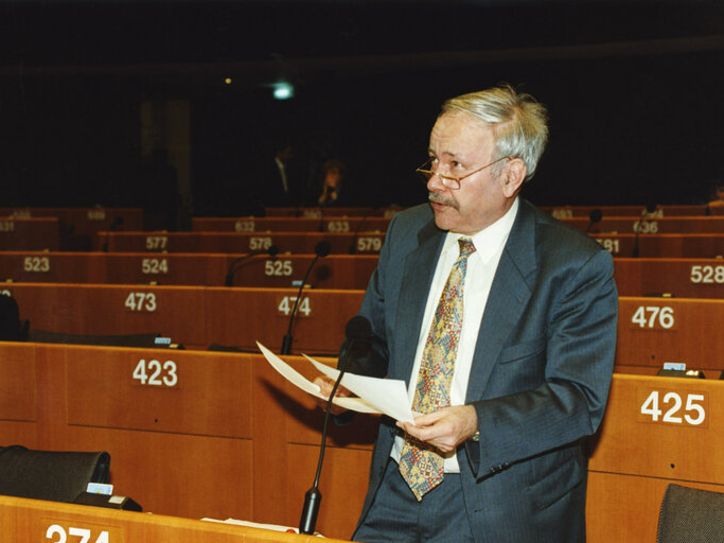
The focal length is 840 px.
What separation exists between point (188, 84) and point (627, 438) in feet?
40.1

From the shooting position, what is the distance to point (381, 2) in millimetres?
11655

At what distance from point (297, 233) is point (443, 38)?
5492mm

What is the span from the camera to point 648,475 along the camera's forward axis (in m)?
2.56

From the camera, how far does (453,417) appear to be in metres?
1.46

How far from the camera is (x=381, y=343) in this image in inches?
75.5

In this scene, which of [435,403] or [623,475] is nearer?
[435,403]

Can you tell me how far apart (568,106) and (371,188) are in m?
3.81

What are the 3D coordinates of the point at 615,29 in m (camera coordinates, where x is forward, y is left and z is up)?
(12.00, -3.64, 3.48)

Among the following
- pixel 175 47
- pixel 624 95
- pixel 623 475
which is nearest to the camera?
pixel 623 475

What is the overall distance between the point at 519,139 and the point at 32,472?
1.46 m

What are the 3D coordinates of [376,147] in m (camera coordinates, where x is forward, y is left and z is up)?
(15.35, -0.27, 2.27)

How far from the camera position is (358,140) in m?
15.3

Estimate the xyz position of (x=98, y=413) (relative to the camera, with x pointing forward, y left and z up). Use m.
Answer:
(3.13, 0.99, -0.53)

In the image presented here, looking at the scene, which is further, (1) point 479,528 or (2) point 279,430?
(2) point 279,430

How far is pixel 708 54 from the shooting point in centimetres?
1325

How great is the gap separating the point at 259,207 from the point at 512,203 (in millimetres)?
8851

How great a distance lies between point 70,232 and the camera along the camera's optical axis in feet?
33.8

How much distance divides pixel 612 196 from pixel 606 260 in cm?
1341

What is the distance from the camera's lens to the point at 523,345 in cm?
162

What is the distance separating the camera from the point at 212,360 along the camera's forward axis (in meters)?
3.01

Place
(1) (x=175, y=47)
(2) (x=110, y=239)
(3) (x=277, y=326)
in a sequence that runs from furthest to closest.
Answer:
(1) (x=175, y=47), (2) (x=110, y=239), (3) (x=277, y=326)

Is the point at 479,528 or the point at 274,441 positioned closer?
the point at 479,528
